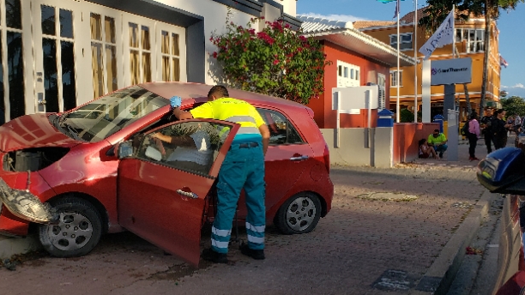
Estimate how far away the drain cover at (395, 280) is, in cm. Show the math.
Opposite edges: (373, 283), (413, 285)
True size: about 35.8 cm
Size in pixels = sqrt((413 - 373)^2 + (285 - 283)^2) = 40 px
Focal length: about 570 px
Distance = focal length * true size / size in pixels = 570 * 35.8 / 40 = 510.1 cm
